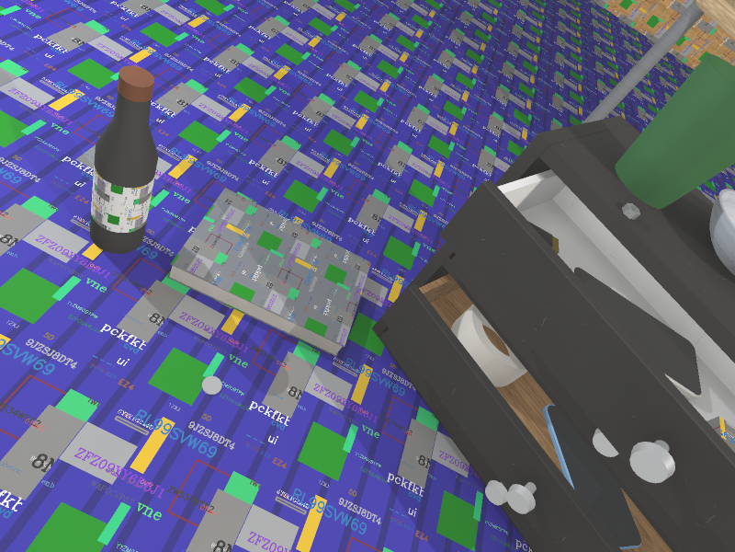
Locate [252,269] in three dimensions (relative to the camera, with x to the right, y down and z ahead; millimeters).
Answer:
(-148, -9, 656)

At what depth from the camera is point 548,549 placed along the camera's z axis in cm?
59.2

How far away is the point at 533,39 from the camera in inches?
71.26

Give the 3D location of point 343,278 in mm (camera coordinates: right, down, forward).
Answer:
(-34, 3, 715)

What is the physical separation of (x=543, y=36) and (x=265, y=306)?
1732mm

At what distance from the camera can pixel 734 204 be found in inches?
20.04

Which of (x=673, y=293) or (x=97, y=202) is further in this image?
(x=97, y=202)

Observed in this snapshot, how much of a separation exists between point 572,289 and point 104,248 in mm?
522

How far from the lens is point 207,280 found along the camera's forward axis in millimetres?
618

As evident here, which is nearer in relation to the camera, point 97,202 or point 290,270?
point 97,202

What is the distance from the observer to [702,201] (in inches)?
21.74

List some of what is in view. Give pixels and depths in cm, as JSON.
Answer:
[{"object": "nut", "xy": [630, 211], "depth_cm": 44.4}, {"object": "phone", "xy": [592, 480], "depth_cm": 58.4}, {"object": "bottle", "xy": [124, 166], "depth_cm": 51.7}, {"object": "coin", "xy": [211, 385], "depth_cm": 57.2}]

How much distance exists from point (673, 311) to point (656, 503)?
18.9 cm

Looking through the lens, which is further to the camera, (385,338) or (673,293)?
(385,338)

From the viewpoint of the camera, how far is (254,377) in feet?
1.974

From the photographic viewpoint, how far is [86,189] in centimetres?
65.3

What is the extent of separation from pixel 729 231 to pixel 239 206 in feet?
1.843

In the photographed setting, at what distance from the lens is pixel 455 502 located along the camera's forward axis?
61.9cm
